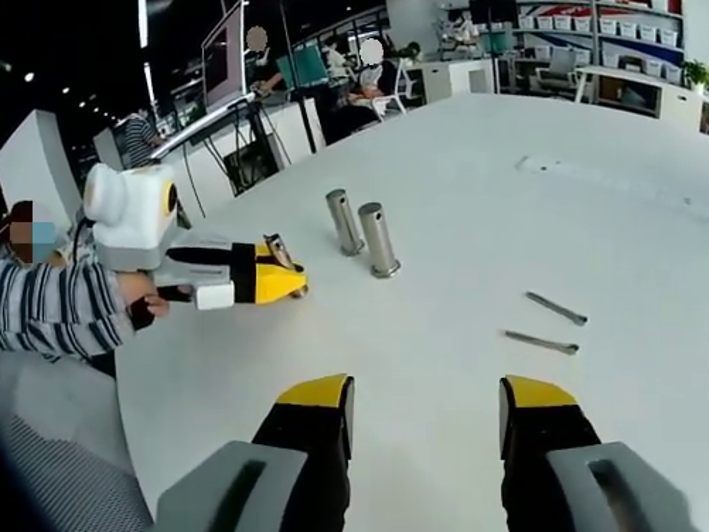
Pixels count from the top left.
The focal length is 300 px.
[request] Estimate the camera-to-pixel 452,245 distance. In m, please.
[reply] 0.270 meters
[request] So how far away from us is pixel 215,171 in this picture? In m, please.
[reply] 1.823 meters
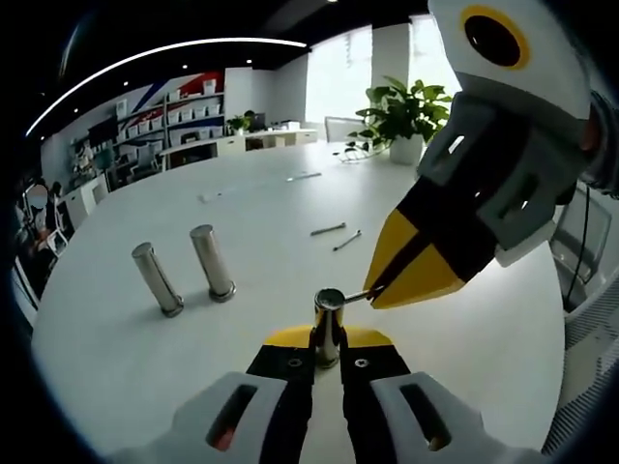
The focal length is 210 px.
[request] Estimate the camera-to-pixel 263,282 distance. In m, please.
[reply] 0.180 meters
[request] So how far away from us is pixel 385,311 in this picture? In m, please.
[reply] 0.155 meters
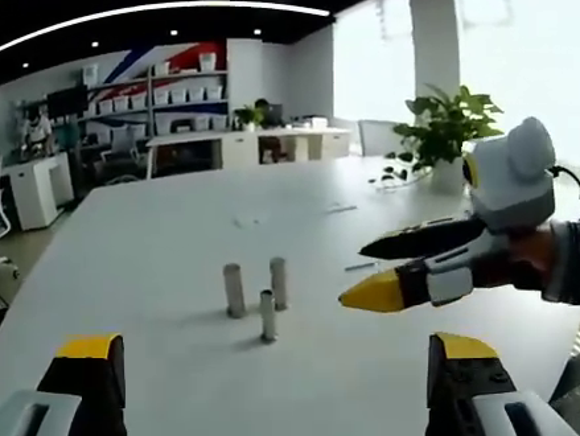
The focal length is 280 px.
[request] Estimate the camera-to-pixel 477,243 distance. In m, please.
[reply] 0.165 meters
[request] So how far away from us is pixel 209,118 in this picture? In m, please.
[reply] 4.735 meters
